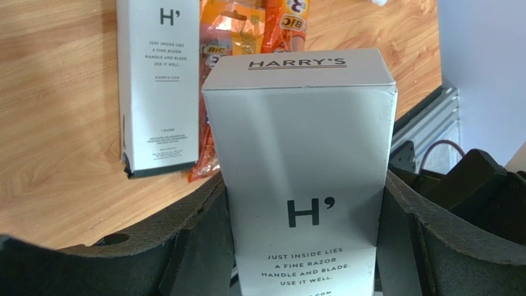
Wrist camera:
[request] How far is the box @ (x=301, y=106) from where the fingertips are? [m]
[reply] approx. 0.06 m
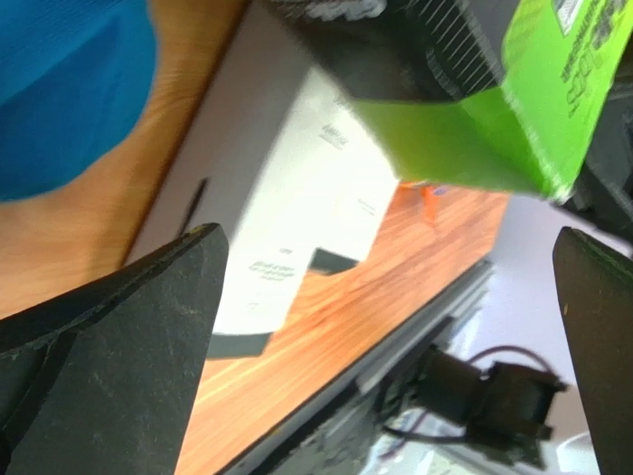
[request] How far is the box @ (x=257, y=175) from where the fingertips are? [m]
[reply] approx. 0.05 m
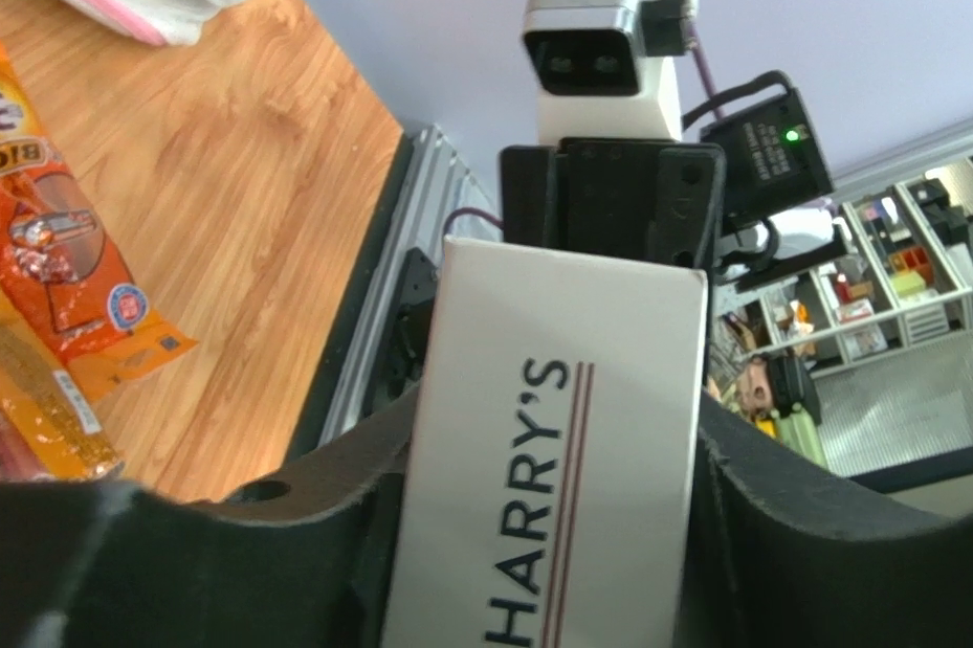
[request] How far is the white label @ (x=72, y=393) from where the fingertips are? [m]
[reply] approx. 0.26 m
